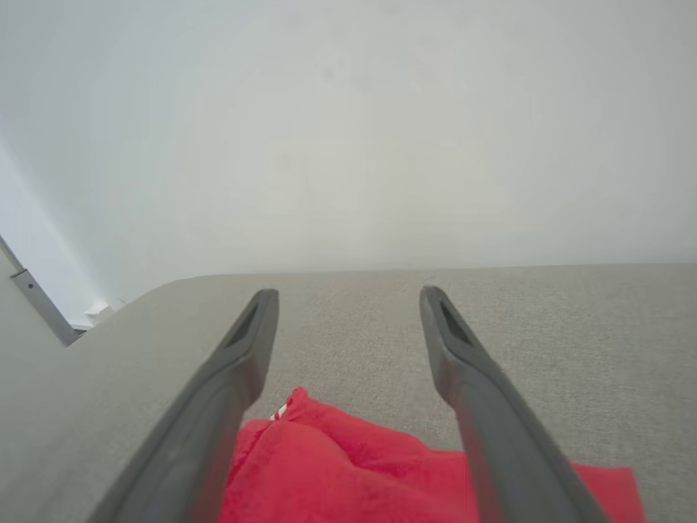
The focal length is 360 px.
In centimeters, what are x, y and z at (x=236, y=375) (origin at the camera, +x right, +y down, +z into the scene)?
(-2.5, 2.6, 7.9)

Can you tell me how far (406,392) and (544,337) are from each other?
4.61 inches

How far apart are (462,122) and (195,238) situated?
1.994 feet

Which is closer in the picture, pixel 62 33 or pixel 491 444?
pixel 491 444

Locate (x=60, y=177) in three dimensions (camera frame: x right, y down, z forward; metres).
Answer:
(-0.730, -0.212, 0.928)

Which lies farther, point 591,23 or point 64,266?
point 64,266

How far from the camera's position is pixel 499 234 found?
0.530m

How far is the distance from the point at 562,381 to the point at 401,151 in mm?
403

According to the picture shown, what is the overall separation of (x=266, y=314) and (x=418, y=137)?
0.479 m

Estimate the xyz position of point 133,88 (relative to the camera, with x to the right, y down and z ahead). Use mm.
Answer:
(-404, -325, 702)

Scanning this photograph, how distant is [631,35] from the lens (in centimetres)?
37.9

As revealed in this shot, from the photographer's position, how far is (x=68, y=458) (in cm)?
29.3

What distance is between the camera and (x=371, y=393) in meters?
0.260

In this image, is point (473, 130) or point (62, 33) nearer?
point (473, 130)

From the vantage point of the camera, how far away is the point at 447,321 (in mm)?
94

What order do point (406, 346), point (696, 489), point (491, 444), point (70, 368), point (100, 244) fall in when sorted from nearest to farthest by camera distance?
point (491, 444)
point (696, 489)
point (406, 346)
point (70, 368)
point (100, 244)

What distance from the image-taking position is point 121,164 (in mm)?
809

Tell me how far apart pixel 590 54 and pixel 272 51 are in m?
0.425

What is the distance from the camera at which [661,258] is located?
449mm

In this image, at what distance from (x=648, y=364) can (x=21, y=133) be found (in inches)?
50.83

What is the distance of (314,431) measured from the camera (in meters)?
0.216

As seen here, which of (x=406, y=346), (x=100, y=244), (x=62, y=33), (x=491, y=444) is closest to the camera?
(x=491, y=444)

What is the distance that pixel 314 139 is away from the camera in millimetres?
591
